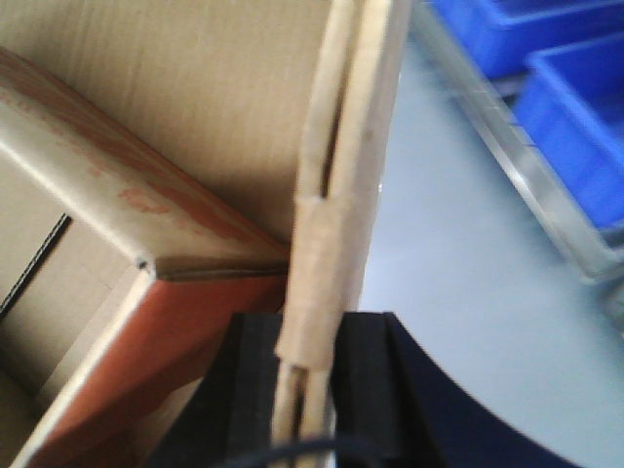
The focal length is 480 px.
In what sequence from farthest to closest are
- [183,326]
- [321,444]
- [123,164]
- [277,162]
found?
[277,162] > [123,164] > [183,326] > [321,444]

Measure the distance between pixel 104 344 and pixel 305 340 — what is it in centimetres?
5.6

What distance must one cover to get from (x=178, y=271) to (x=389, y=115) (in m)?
0.091

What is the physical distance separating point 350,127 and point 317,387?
0.044 m

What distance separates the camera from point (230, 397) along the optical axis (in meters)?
0.087

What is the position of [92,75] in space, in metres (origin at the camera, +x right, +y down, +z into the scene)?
(-0.130, -0.085, 0.287)

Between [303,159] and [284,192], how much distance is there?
0.535ft

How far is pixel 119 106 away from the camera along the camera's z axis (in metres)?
0.281

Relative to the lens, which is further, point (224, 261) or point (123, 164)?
point (123, 164)

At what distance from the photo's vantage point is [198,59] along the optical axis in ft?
0.883

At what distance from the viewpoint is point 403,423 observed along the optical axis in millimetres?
79

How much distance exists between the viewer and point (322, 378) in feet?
0.262

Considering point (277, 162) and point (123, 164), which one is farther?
point (277, 162)

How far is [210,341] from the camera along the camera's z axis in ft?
0.526

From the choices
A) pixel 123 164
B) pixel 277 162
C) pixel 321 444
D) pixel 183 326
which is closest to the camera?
pixel 321 444

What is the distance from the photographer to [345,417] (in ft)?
0.267

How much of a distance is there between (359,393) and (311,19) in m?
0.206

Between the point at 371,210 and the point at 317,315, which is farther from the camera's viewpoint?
the point at 371,210

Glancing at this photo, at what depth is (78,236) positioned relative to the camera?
0.287 metres

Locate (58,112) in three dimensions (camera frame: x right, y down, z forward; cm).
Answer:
(-10.8, -4.6, 20.7)

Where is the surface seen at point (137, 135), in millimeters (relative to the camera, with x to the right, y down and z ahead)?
(-99, -48, 274)

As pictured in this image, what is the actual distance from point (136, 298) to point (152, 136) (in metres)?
0.186

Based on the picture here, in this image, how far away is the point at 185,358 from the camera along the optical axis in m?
0.155
